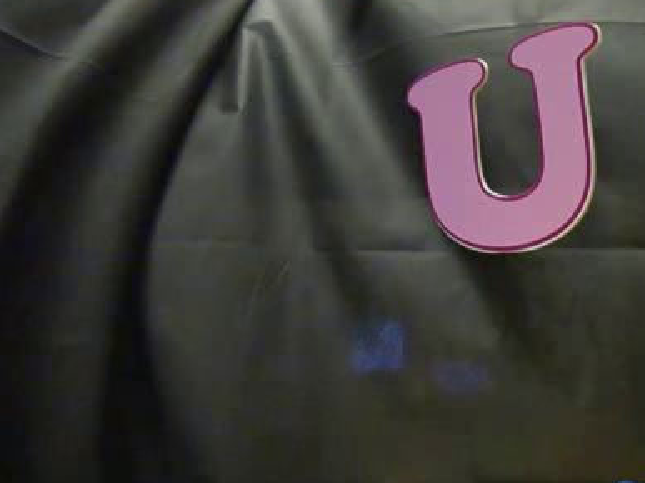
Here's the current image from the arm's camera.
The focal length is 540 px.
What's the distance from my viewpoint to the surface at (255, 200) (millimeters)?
About 761 mm.
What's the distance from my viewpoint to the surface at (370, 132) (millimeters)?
About 780 mm.
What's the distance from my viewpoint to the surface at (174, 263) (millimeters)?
About 696 mm.
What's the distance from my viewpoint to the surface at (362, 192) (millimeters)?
About 756 mm.
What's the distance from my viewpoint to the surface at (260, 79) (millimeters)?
About 833 mm.
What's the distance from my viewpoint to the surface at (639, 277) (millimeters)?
About 537 mm.
